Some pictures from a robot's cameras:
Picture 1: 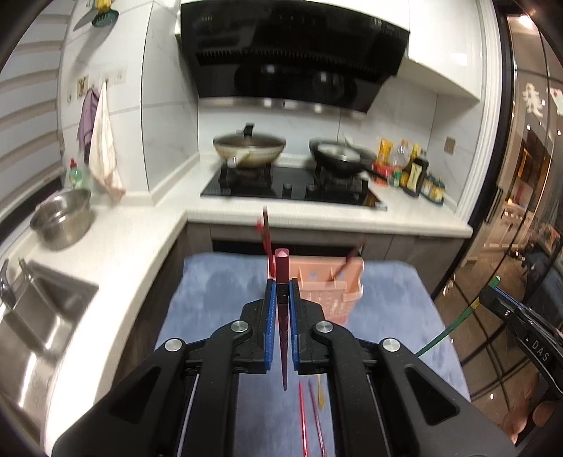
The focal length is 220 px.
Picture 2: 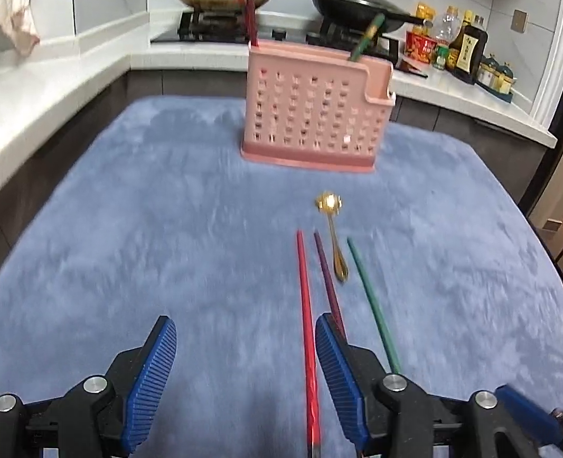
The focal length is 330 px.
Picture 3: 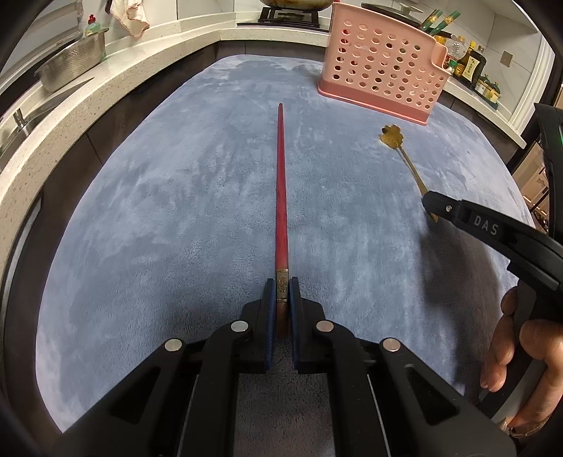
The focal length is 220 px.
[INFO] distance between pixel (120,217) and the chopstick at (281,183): 14 centimeters.
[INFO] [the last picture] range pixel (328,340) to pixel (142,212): 16 centimeters.
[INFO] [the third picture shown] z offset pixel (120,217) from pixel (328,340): 7 centimeters.
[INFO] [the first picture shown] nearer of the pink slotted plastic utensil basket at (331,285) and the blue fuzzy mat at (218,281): The pink slotted plastic utensil basket.
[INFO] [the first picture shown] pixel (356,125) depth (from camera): 110 centimeters.
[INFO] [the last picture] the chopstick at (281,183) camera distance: 17 centimeters.
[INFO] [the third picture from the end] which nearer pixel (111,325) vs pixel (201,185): Pixel (111,325).
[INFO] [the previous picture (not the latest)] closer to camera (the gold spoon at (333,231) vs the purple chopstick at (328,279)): The purple chopstick.
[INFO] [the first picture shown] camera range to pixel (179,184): 85 centimeters.
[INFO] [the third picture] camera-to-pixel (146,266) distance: 12 centimeters.
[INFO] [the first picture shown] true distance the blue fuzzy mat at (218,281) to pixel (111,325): 29 centimeters.
